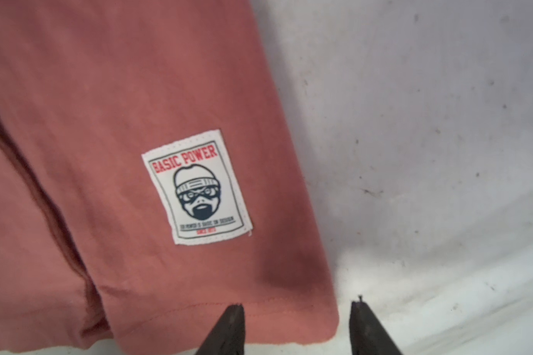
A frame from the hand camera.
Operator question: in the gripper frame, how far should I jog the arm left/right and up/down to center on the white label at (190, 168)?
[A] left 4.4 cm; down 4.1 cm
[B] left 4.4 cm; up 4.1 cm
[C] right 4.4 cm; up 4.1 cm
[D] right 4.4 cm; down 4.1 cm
[B]
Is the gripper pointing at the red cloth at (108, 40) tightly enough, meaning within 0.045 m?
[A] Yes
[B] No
[B]
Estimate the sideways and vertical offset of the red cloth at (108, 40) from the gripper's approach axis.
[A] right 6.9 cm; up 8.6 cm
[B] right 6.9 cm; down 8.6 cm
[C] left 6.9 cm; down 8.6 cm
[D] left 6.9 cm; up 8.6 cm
[D]
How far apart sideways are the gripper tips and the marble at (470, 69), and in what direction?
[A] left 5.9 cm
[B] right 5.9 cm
[B]
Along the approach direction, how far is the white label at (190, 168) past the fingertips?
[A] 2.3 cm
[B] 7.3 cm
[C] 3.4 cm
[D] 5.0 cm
[C]
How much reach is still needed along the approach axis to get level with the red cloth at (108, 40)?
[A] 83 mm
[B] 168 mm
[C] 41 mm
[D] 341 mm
[C]
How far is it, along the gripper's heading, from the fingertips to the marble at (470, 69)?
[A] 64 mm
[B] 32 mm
[B]
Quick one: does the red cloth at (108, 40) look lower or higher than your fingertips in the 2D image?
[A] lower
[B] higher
[B]
